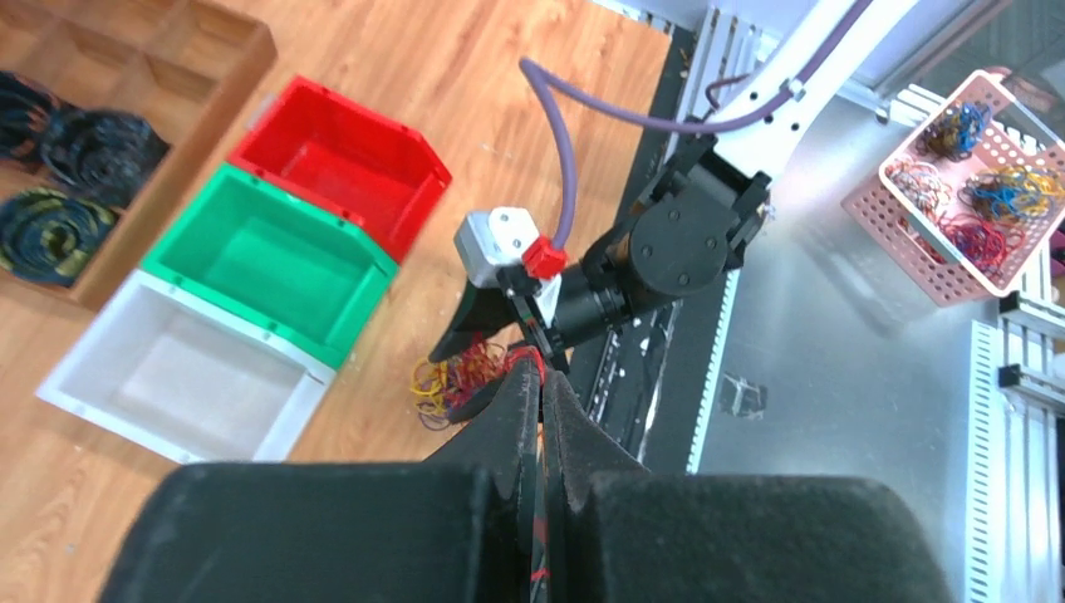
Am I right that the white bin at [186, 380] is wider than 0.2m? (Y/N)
N
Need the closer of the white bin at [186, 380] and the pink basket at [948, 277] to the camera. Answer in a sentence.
The white bin sits closer.
